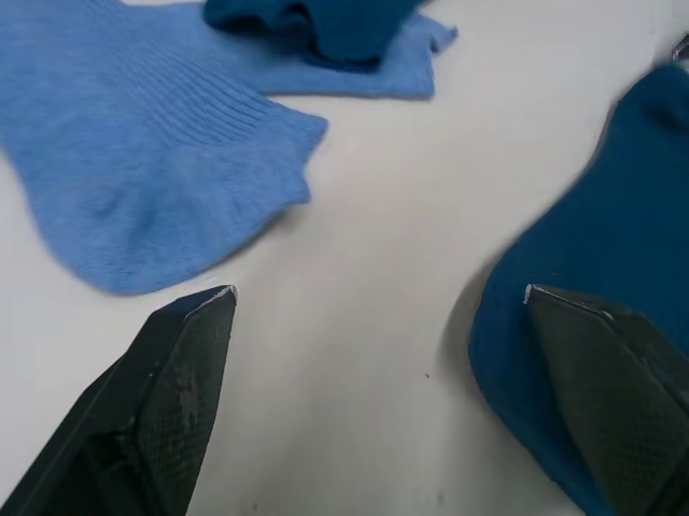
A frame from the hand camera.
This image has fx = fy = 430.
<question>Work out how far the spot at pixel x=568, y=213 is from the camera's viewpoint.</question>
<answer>14.1 centimeters.</answer>
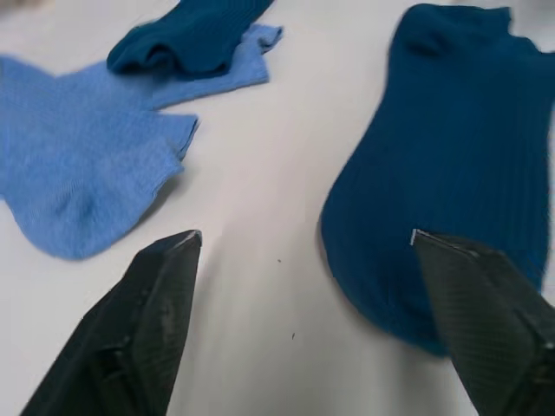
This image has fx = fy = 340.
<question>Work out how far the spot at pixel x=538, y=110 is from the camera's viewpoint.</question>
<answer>16.5 centimeters.</answer>
